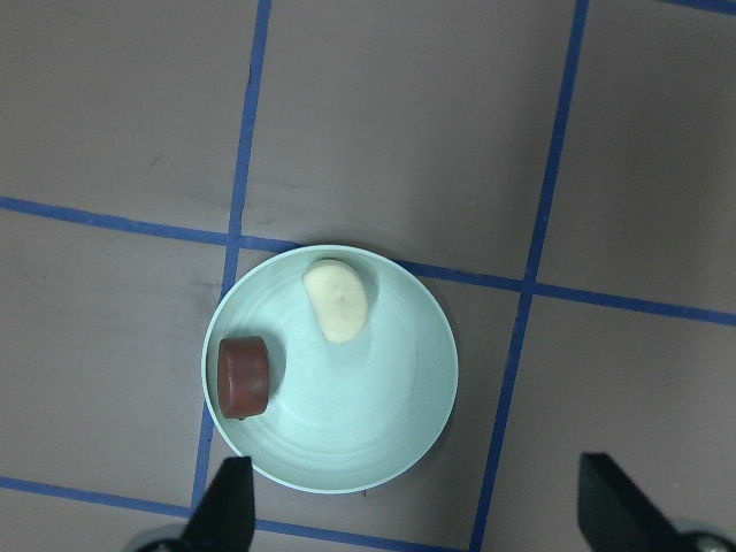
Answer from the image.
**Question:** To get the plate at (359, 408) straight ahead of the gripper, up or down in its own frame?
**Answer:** Down

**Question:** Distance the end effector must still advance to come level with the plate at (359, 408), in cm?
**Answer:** About 27 centimeters

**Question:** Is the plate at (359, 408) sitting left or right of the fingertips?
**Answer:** Left

